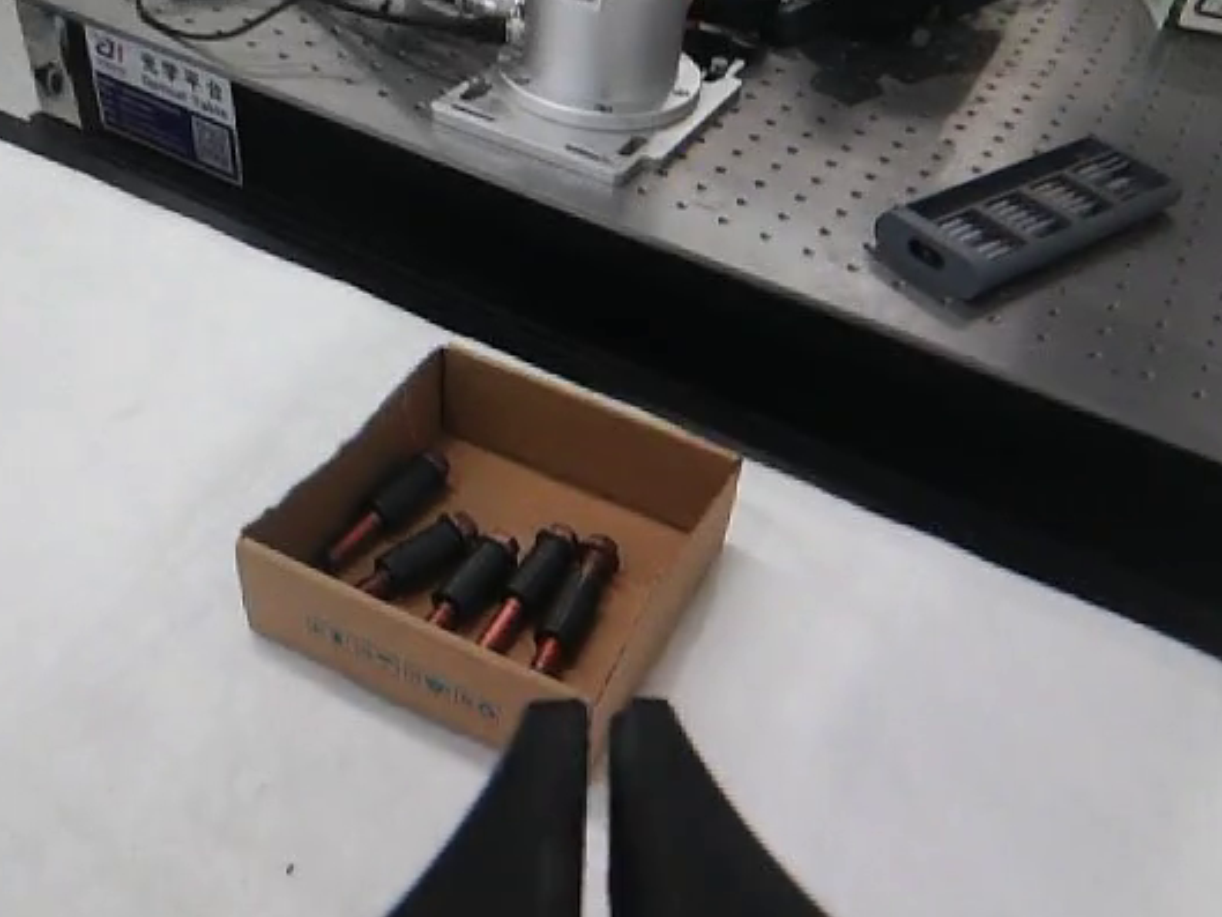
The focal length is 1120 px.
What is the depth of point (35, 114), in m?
0.750
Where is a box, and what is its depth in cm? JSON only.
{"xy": [375, 640], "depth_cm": 41.1}
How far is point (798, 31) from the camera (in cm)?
74.2
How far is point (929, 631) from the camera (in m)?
0.477
